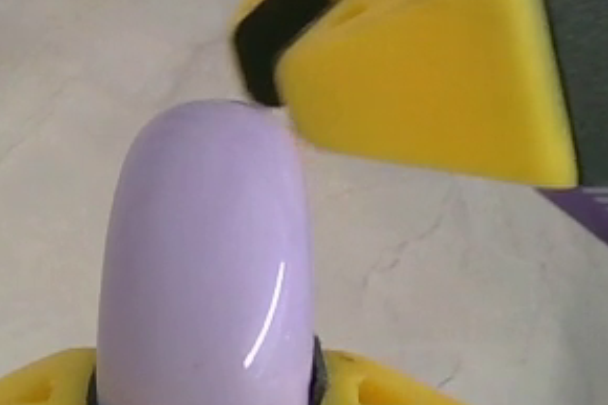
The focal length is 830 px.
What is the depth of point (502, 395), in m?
0.460
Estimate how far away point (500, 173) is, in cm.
11.1
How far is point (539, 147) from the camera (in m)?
0.107
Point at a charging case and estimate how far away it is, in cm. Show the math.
Location: (204, 282)
Opposite edges: (97, 334), (313, 334)
Size in the image = 313 - 97 = 216 px
Real size ≈ 1.9 cm
Distance from the camera = focal length * real size / size in the image = 830 * 1.9 / 216 = 7.3 cm
